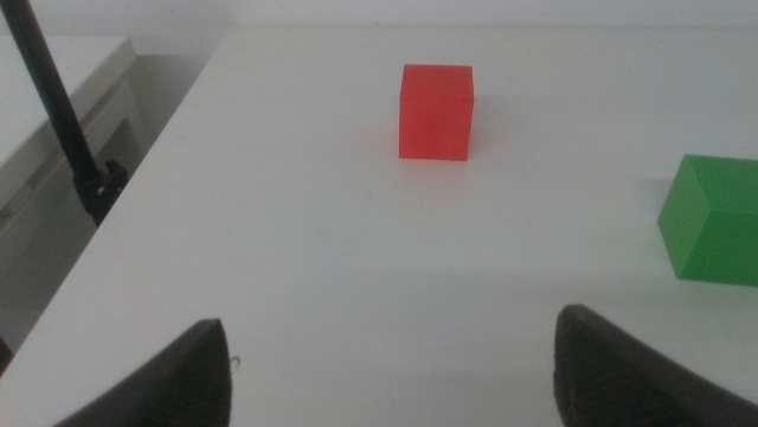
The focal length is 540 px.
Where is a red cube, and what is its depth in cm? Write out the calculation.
Position in the image: (437, 113)
Edges: (435, 159), (438, 65)
Apparent size = sqrt((438 - 435)^2 + (159 - 65)^2) = 94 px
True size: about 6.8 cm
Depth = focal length * true size / apparent size = 540 * 6.8 / 94 = 39.1 cm
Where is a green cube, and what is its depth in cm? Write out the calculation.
Position in the image: (713, 220)
Edges: (707, 157), (707, 281)
Apparent size = 281 - 157 = 124 px
True size: about 6.9 cm
Depth = focal length * true size / apparent size = 540 * 6.9 / 124 = 30.0 cm
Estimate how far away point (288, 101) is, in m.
0.47
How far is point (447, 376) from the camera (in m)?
0.26
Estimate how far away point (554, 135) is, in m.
0.42
